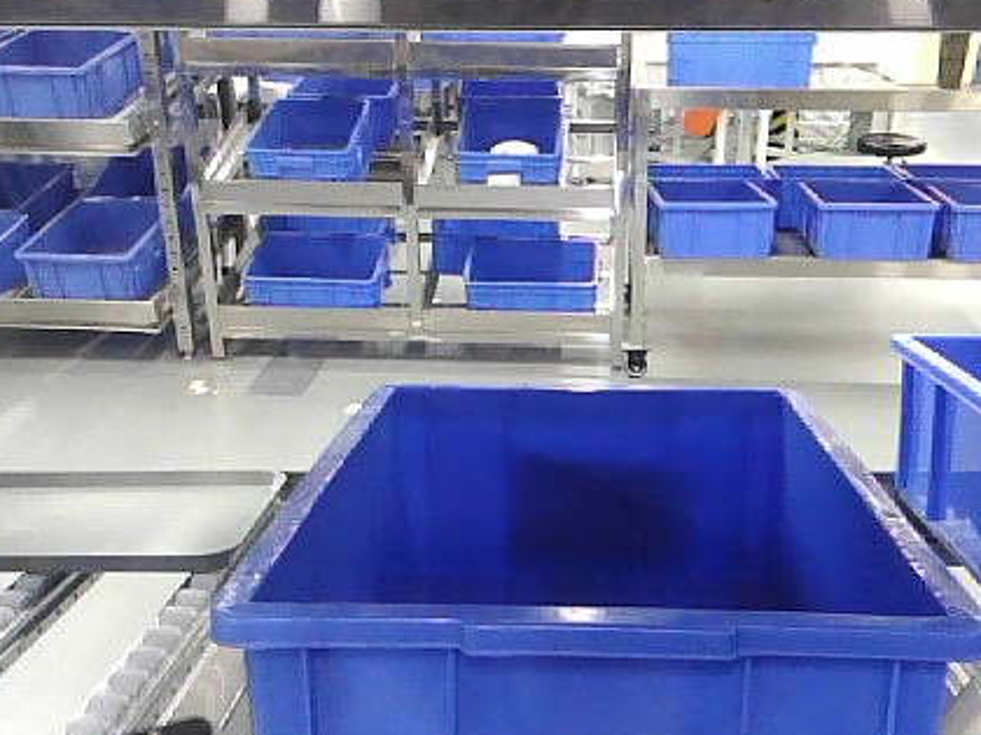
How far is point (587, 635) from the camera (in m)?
0.509
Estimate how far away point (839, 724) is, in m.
0.540
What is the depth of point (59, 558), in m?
1.018
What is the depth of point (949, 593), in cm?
55.2
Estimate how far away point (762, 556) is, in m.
0.975
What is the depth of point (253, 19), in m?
1.010
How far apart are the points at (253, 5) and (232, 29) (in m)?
0.027
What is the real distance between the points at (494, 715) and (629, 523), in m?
0.454
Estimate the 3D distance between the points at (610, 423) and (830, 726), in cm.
45.9
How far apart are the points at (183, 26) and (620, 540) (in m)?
0.593
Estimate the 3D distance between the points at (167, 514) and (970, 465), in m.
0.769
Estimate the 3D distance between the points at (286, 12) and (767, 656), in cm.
77.0
